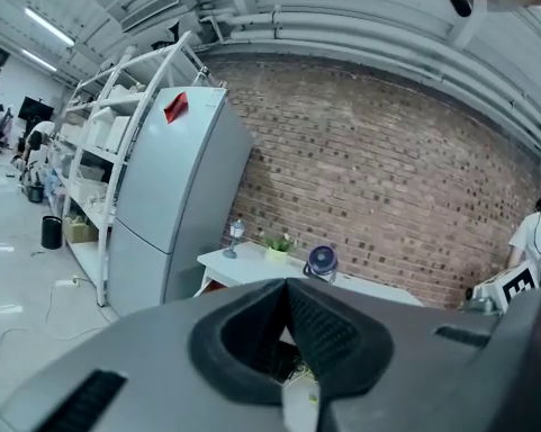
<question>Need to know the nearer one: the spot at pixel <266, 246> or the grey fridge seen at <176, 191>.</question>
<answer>the grey fridge seen at <176, 191></answer>
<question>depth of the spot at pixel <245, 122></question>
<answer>131.5 centimetres</answer>
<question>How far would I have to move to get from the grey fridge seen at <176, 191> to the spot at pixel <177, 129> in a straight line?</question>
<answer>32.2 centimetres</answer>
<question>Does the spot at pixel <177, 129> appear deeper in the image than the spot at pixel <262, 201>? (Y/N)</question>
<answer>N</answer>
